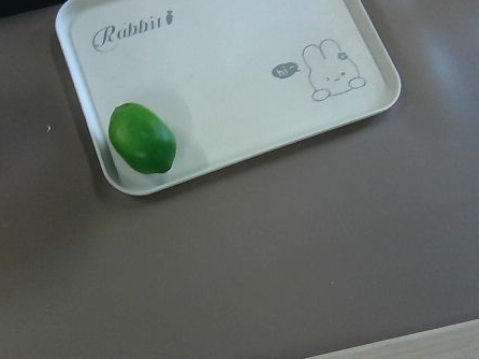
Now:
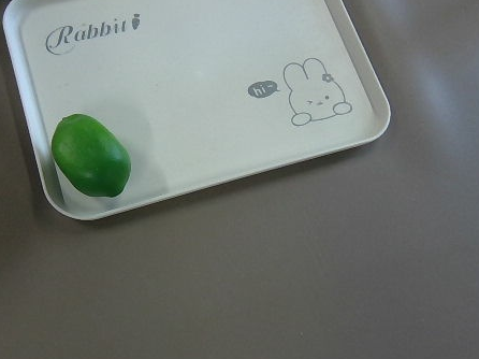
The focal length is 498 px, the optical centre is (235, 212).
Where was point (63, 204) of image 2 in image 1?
[120, 183]
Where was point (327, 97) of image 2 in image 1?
[343, 73]
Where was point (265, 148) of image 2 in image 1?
[291, 123]
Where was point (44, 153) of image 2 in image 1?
[100, 139]
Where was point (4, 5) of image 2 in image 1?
[56, 11]
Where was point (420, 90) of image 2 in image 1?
[427, 62]
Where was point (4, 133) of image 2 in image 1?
[64, 124]
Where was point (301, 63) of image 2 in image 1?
[318, 45]
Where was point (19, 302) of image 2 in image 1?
[91, 267]
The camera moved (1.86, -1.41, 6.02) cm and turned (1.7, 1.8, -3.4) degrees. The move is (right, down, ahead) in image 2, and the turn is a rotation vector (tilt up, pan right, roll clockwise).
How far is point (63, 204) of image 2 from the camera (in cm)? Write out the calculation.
Same point in image 1: (120, 183)
Lens distortion: small
With the camera's turn undone = (120, 183) rotated by (-1.7, -1.8, 3.4) degrees = (105, 190)
Disparity in x = 105 − 63 = 42 px
Pixels from centre = 105 − 235 = -130 px
Depth = (focal length × move right − pixels from centre × move ahead) ÷ disparity = (498 × 1.86 − (-130) × 6.02) ÷ 42 = (926.28 − (-782.6)) ÷ 42 = 1708.88 ÷ 42 = 40.7 cm
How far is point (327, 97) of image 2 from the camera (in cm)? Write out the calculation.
Same point in image 1: (343, 73)
Lens distortion: small
With the camera's turn undone = (343, 73) rotated by (-1.7, -1.8, 3.4) degrees = (333, 96)
Disparity in x = 333 − 327 = 6 px, too small to triangulate
Estimated depth ≈ 46.1 cm
